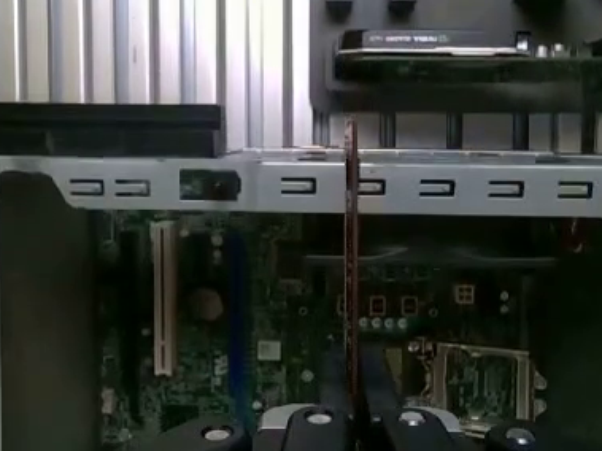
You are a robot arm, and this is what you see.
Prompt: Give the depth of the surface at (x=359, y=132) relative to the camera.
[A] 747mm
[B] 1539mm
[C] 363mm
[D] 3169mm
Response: C

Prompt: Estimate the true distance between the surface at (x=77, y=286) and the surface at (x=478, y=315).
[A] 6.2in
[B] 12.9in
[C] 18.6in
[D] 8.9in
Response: D

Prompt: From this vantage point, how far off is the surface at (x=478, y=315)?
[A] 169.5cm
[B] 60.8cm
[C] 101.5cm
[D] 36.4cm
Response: D

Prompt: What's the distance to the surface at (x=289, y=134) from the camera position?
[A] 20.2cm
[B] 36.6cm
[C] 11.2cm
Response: B

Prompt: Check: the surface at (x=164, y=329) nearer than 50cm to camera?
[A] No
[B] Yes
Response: B

